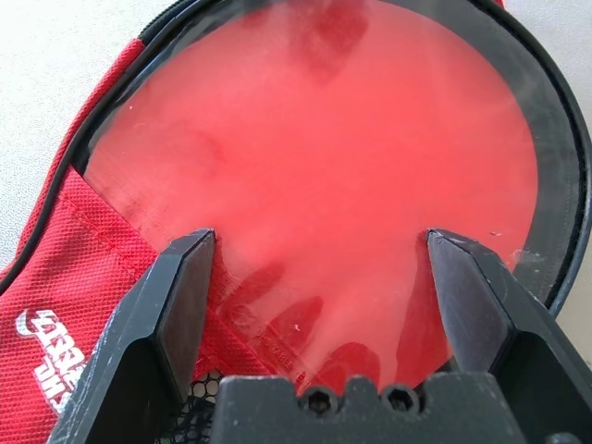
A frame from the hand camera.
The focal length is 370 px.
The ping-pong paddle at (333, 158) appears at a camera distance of 13 centimetres.
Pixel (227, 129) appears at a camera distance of 14 centimetres.
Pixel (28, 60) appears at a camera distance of 16 centimetres.
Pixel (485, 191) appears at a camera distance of 13 centimetres.
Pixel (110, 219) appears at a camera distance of 12 centimetres.
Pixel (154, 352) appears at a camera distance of 8 centimetres.
